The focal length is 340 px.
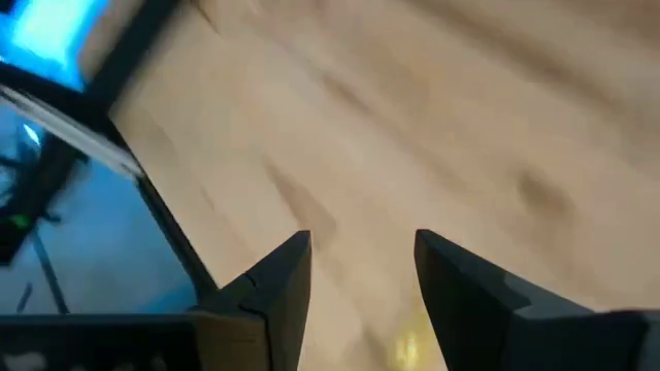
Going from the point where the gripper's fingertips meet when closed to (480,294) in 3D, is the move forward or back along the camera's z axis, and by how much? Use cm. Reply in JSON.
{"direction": "back", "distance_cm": 4.2}

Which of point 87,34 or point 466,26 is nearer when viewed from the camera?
point 466,26

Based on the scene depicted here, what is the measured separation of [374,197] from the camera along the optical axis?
277 mm

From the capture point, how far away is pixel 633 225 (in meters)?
0.204

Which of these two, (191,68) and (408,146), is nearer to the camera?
(408,146)

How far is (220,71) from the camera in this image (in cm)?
38.2

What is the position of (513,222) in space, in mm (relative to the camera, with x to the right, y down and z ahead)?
(123, 25, 231)

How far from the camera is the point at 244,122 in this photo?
351mm

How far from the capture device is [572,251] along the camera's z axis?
0.214 m

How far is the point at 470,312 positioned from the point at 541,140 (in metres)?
0.207

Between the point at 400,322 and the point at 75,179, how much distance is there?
47.9 centimetres

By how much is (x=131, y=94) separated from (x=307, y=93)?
0.276 metres

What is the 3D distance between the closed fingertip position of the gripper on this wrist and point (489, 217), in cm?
16.3

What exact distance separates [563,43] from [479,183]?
117mm

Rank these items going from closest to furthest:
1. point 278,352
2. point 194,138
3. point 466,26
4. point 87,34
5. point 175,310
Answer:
1. point 278,352
2. point 466,26
3. point 175,310
4. point 194,138
5. point 87,34

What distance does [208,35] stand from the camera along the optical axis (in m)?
0.402

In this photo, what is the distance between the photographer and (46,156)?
1.509 feet

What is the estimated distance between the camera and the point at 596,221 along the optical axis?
0.695ft

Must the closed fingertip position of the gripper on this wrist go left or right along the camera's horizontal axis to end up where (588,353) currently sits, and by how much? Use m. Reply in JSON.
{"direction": "right", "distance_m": 0.022}

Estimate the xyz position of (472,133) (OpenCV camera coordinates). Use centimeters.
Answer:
(10.4, -4.0, 25.3)

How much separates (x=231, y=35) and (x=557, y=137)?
1.132ft

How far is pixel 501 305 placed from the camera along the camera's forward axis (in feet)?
0.199

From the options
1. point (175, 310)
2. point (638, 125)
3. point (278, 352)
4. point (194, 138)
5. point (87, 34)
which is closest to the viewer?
point (278, 352)

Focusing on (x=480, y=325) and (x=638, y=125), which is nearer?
(x=480, y=325)

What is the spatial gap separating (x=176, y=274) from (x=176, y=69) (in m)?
0.250

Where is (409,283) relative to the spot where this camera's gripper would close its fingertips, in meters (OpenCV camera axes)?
(0.045, 0.056, 0.143)

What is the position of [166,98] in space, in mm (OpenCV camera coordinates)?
(-211, -109, 412)
